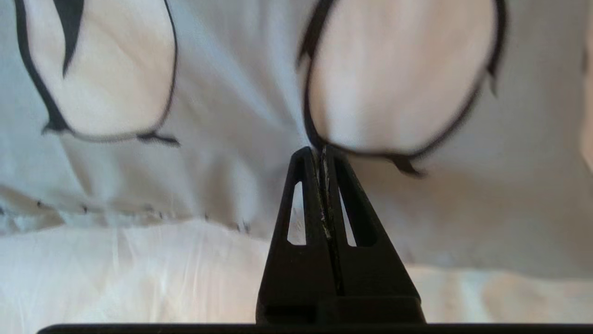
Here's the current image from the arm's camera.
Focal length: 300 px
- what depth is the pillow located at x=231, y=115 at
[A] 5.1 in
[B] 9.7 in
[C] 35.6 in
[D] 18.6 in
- [A]
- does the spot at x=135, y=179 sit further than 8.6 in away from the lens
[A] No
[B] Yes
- [A]
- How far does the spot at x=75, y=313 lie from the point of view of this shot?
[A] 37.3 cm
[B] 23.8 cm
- [B]
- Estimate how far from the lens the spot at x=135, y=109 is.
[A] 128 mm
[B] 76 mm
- [A]
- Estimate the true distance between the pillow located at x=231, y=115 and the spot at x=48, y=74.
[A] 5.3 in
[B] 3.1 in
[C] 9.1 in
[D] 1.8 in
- [B]
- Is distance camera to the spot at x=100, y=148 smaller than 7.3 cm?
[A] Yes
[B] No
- [B]
